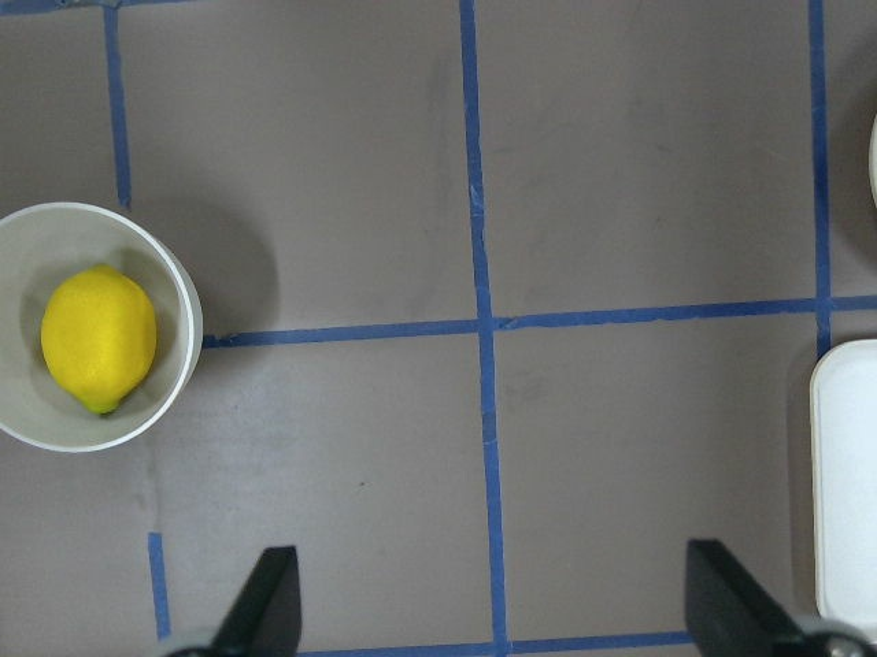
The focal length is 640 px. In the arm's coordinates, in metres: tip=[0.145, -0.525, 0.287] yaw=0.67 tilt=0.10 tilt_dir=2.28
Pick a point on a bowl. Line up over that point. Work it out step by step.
Bowl: at (50, 240)
Going straight down, the gripper lands at: (461, 403)
Gap right in the image ≈ -0.263 m
Gap up in the image ≈ 0.118 m
Image right, in the arm's axes = (cos(yaw), sin(yaw)) = (cos(0.67), sin(0.67)) = (0.784, 0.621)
Image up, in the arm's axes = (-sin(yaw), cos(yaw)) = (-0.621, 0.784)
Move = gap right × image right + gap up × image up = -0.263 × (0.784, 0.621) + 0.118 × (-0.621, 0.784) = (-0.279, -0.071) m
Target = tip + move = (0.145, -0.525) + (-0.279, -0.071) = (-0.134, -0.596) m
Length of the move = √((-0.279)² + (-0.071)²) = 0.288 m
Lined up before the move (within 0.02 m)? 0.288 ≥ 0.02, so no
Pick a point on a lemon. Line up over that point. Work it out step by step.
Lemon: at (99, 320)
Going straight down, the gripper lands at: (461, 403)
Gap right in the image ≈ -0.227 m
Gap up in the image ≈ 0.065 m
Image right, in the arm's axes = (cos(yaw), sin(yaw)) = (cos(0.67), sin(0.67)) = (0.784, 0.621)
Image up, in the arm's axes = (-sin(yaw), cos(yaw)) = (-0.621, 0.784)
Move = gap right × image right + gap up × image up = -0.227 × (0.784, 0.621) + 0.065 × (-0.621, 0.784) = (-0.218, -0.090) m
Target = tip + move = (0.145, -0.525) + (-0.218, -0.090) = (-0.073, -0.615) m
Length of the move = √((-0.218)² + (-0.090)²) = 0.236 m
Lined up before the move (within 0.02 m)? 0.236 ≥ 0.02, so no
